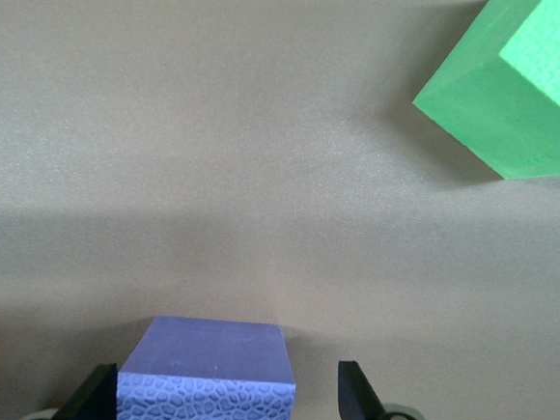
| horizontal and vertical TCP correction for the green block at [492, 94] | Right: 9.7 centimeters, up: 11.3 centimeters. |
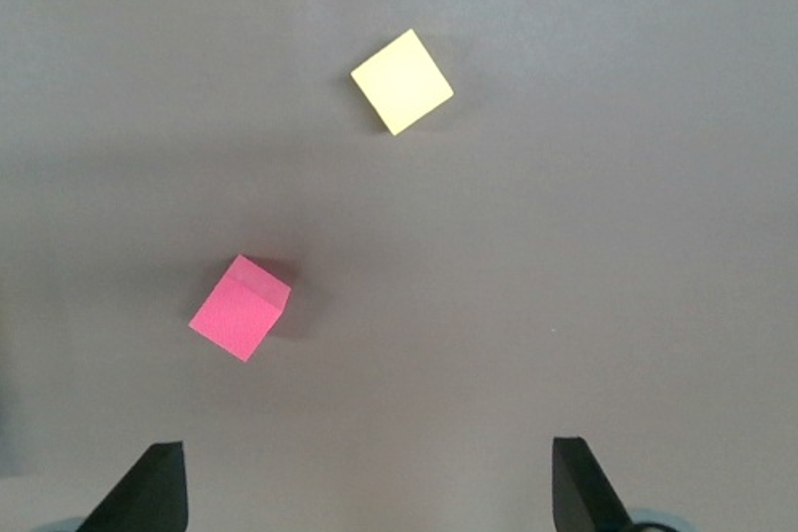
| horizontal and vertical TCP correction for the yellow-looking block at [401, 81] | Right: 0.7 centimeters, up: 13.5 centimeters. |
